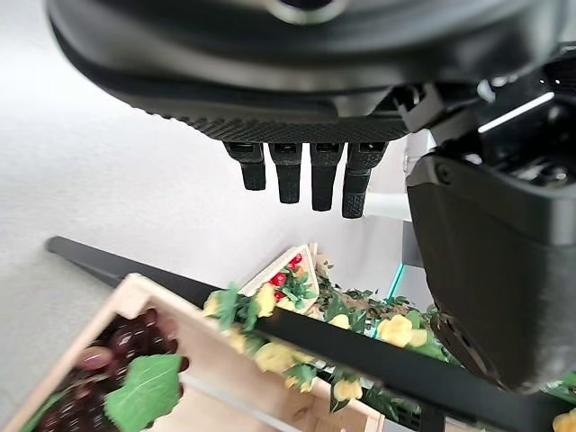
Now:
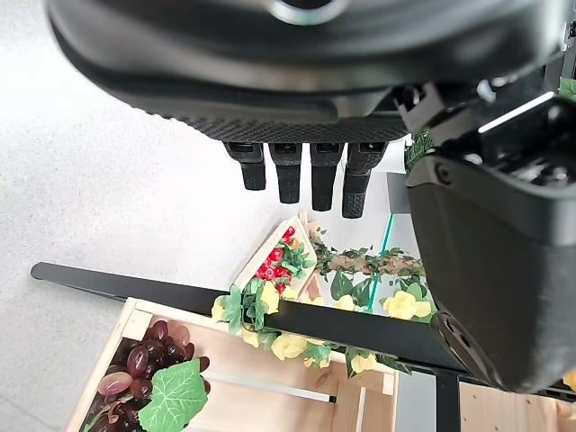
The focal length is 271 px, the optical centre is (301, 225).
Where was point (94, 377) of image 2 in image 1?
[75, 348]
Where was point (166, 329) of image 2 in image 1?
[156, 319]
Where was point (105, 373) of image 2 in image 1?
[88, 345]
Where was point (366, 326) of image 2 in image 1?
[357, 345]
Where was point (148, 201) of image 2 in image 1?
[170, 201]
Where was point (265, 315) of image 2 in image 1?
[257, 317]
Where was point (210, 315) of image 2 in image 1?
[202, 308]
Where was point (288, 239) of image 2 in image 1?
[293, 266]
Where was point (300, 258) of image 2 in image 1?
[301, 288]
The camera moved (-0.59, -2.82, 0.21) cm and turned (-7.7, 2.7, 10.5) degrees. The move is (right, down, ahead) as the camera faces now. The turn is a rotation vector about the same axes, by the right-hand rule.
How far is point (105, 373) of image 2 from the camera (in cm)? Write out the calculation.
Match in image 1: (88, 345)
Lens distortion: small
Without the rotation = (88, 345) rotated by (7.7, -2.7, -10.5) degrees = (102, 344)
Parallax in y = 344 - 373 = -29 px
Pixels from centre = 344 - 225 = 119 px
Depth = (focal length · move down - pixels from centre · move ahead) / parallax = (271 · (-2.82) - 119 · 0.21) / (-29) = (-764.22 - 24.99) / (-29) = -789.21 / (-29) = 27.2 cm
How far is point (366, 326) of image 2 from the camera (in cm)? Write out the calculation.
Match in image 1: (357, 345)
Lens distortion: small
Without the rotation = (357, 345) rotated by (7.7, -2.7, -10.5) degrees = (358, 293)
Parallax in y = 293 - 326 = -33 px
Pixels from centre = 293 - 225 = 68 px
Depth = (focal length · move down - pixels from centre · move ahead) / parallax = (271 · (-2.82) - 68 · 0.21) / (-33) = (-764.22 - 14.28) / (-33) = -778.5 / (-33) = 23.6 cm
